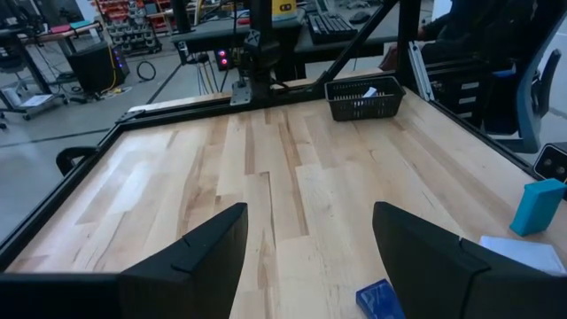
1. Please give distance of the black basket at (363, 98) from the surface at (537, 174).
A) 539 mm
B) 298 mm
B)
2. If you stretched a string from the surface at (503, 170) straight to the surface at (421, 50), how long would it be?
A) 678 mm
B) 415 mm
B)
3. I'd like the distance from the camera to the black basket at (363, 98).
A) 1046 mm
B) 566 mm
B)
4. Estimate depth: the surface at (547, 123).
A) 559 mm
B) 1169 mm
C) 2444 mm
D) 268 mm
B)
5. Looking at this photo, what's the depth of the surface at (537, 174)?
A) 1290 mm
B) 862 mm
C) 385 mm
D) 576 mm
C)
